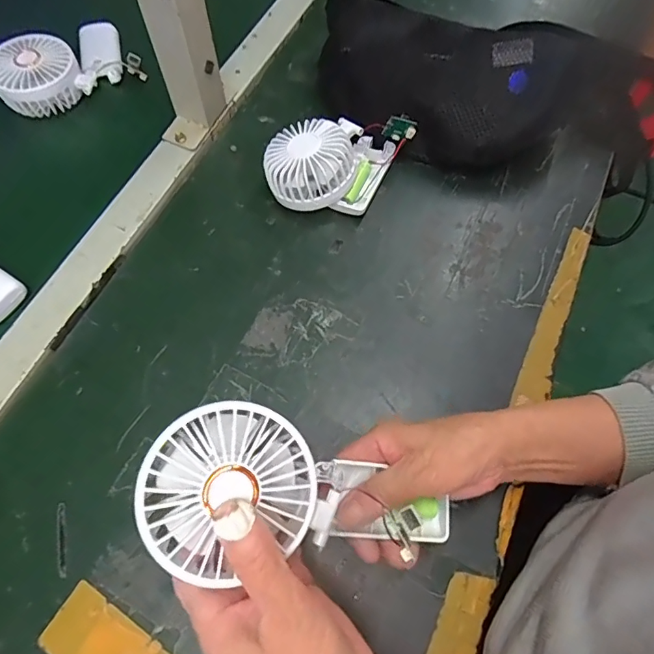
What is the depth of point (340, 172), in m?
0.429
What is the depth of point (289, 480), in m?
0.244
